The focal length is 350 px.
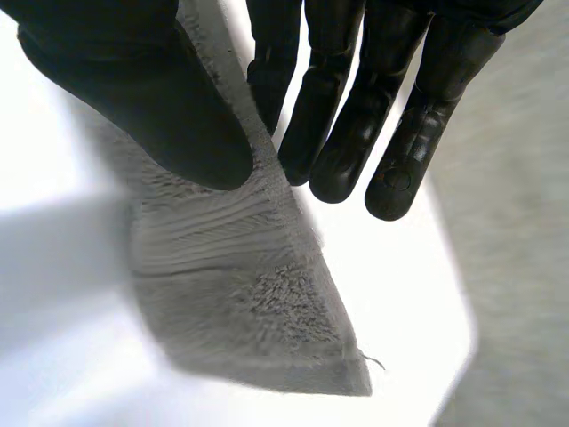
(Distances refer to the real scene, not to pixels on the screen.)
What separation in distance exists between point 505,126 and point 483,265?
0.853 feet

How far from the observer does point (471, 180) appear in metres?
0.655

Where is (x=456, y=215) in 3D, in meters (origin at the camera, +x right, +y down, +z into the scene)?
(0.345, 0.010, 0.687)

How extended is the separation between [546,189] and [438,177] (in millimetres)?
177

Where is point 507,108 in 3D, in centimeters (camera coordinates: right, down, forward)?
(38.6, -17.4, 59.3)

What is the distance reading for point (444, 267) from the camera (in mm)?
711

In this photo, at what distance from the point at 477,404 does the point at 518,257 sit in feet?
1.125

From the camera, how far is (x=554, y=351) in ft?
2.018

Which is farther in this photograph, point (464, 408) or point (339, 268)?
point (464, 408)

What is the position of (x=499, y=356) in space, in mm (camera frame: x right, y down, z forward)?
(428, 287, 682)

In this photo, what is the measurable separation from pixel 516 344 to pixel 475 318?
7.9cm

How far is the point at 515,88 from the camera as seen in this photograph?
58.1 centimetres

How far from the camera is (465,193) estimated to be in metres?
0.667

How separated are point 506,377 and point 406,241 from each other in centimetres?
34.0

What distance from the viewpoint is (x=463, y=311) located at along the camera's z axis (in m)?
0.713

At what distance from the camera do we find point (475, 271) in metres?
0.682

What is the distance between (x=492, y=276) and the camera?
661 mm

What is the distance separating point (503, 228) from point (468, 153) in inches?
5.93

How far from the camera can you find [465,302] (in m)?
0.708
